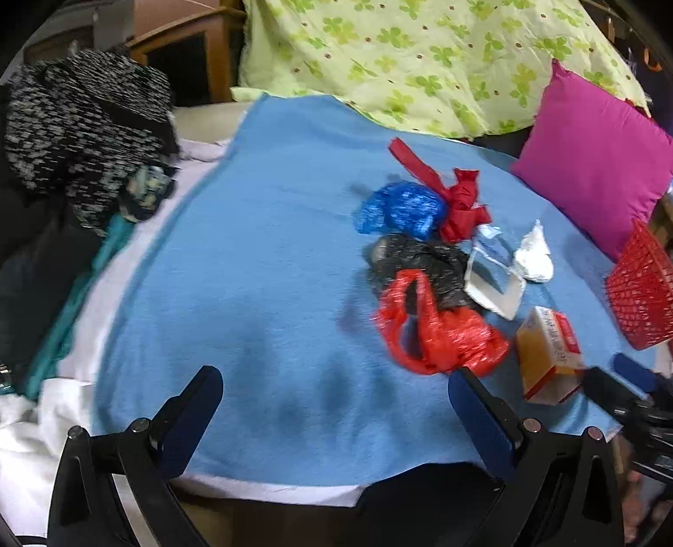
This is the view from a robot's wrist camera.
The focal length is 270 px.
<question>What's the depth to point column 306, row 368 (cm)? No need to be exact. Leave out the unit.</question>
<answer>20</answer>
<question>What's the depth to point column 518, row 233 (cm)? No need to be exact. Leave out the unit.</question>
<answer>34</answer>
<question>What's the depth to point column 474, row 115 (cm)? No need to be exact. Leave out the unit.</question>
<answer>74</answer>
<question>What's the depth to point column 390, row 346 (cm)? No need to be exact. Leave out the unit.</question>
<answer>18</answer>
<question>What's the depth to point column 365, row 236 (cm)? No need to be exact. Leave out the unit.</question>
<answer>31</answer>
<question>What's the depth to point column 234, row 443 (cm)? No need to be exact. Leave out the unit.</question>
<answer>16</answer>
